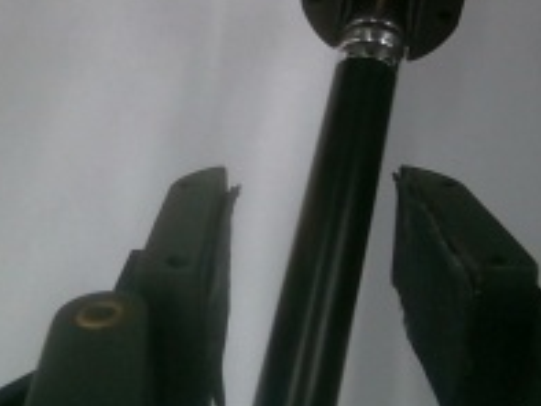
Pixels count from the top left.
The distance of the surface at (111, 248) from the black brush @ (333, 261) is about 103 mm.
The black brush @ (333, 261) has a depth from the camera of 80 mm.
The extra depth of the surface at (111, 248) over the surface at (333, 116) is 64 mm.
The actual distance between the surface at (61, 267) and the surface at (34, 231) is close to 14 mm.
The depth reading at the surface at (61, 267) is 166 mm.
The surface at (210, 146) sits 177 mm from the camera.
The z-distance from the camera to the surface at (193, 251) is 79 mm.
